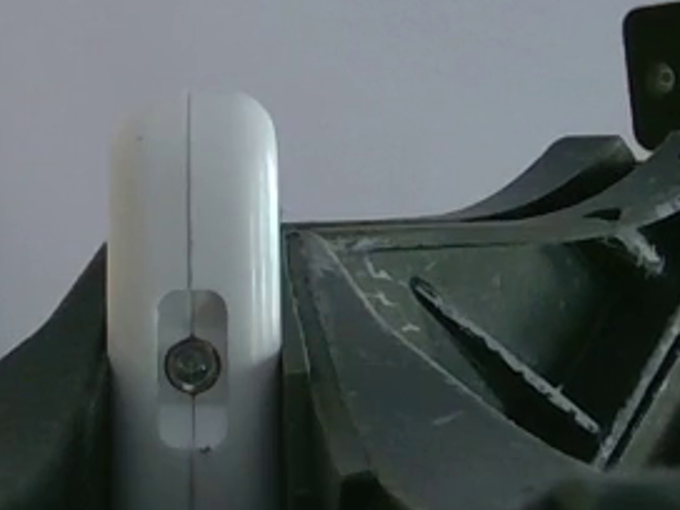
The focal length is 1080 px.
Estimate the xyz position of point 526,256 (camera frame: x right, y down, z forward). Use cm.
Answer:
(3.8, 0.0, 23.4)

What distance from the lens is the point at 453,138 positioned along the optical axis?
2.788 feet

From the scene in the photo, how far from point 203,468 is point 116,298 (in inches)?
0.69

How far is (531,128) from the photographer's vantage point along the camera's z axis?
851 millimetres

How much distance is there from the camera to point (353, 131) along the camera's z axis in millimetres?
843

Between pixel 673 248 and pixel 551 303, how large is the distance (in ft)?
0.11

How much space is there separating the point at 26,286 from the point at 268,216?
78.1cm

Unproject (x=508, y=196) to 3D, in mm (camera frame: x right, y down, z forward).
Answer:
(41, -15, 274)

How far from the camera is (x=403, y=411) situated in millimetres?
99

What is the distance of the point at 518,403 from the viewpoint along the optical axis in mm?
230

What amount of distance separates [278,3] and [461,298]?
24.84 inches

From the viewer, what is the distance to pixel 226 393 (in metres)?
0.10

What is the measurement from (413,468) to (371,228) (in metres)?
0.14

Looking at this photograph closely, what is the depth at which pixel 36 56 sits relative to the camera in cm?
81.5

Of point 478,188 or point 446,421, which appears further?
point 478,188

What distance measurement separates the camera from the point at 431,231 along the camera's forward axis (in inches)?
8.86

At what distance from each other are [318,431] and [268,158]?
27 millimetres

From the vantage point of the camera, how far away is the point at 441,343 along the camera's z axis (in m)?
0.23

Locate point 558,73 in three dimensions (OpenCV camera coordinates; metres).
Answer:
(0.166, -0.141, 0.846)
